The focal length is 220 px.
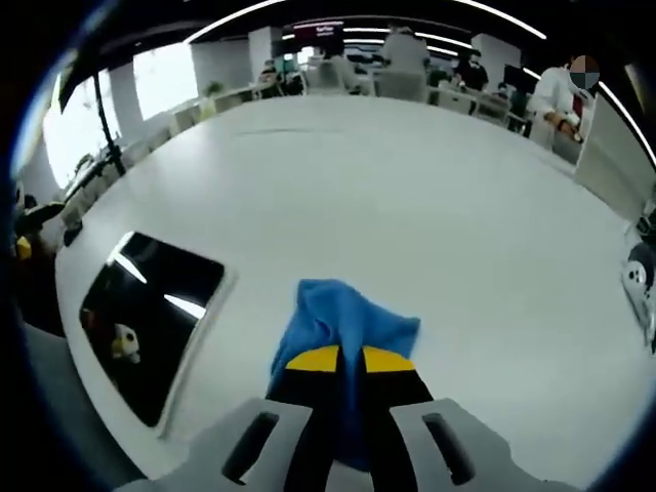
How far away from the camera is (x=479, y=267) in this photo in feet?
0.55

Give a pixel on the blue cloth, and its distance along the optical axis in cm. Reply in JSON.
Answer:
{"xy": [343, 333], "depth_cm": 11.1}

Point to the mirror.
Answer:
(144, 313)

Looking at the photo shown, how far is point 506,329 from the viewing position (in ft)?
0.41

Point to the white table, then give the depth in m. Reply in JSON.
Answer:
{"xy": [410, 206], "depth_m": 0.227}

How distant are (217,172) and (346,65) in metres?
2.12

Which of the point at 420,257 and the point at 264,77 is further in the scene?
the point at 264,77

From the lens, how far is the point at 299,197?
0.789 ft

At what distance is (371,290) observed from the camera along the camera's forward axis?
157mm

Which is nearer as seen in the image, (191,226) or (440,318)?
(440,318)

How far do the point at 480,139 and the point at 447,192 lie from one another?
1.343 feet

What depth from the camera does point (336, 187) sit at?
253mm

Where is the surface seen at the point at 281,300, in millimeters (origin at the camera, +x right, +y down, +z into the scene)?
(-42, 37, 152)

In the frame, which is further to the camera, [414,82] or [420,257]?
[414,82]

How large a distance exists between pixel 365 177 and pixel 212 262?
20.7 centimetres

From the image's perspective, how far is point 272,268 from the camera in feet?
0.57

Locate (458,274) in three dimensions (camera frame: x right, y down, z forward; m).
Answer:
(0.103, 0.020, 0.164)

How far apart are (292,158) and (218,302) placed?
25.8 cm

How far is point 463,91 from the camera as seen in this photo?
214.3 cm

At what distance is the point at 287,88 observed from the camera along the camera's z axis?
10.402 feet
